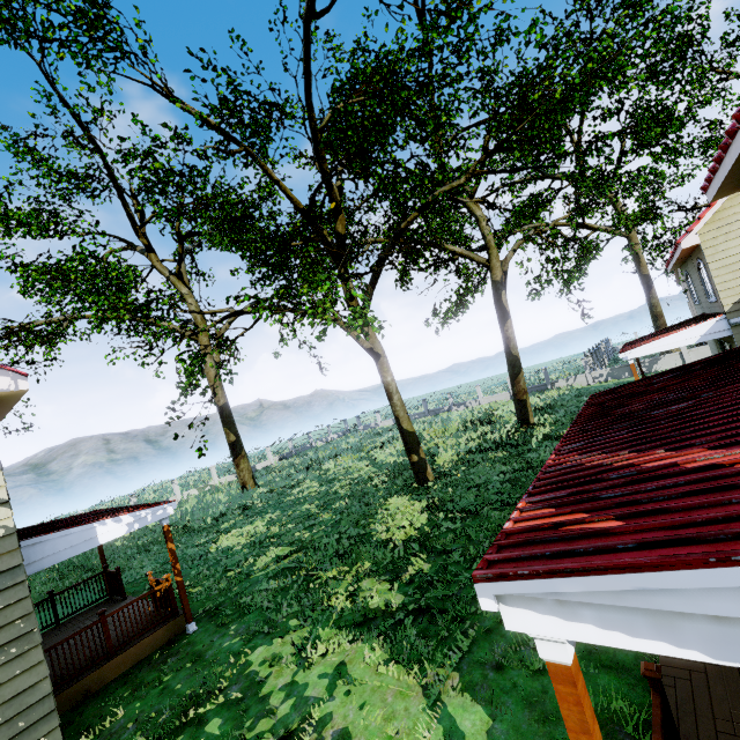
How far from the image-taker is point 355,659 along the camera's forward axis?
6.50 m

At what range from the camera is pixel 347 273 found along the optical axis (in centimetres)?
1717

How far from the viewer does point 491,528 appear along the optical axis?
9.94 metres

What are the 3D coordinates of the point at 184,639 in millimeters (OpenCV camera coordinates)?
(-4459, 6487, 8891)

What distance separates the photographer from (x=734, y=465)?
7.26ft

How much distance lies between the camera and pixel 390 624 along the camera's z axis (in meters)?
7.17

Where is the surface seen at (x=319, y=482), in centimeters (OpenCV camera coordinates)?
(-314, 705, 2312)

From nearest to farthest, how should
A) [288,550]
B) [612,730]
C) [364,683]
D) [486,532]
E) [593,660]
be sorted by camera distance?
[612,730] < [593,660] < [364,683] < [486,532] < [288,550]

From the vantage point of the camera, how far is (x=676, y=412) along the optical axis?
3738 mm

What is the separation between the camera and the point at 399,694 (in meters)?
5.49

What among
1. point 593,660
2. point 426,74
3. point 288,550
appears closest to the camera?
point 593,660

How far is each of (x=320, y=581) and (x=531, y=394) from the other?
27.4 metres

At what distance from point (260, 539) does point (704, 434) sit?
15495 millimetres

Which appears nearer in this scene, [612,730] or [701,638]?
[701,638]

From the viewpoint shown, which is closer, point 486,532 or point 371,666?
point 371,666

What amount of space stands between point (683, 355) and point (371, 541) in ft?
94.9

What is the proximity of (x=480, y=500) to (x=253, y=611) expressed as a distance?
7.27m

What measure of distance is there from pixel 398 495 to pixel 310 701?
959 cm

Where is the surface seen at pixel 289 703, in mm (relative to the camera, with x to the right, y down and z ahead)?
(-1290, 5357, 5941)

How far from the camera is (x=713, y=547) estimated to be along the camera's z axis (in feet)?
5.24

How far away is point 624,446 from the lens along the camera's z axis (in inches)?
130

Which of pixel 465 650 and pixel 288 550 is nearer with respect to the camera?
pixel 465 650

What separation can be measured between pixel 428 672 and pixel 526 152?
2285cm
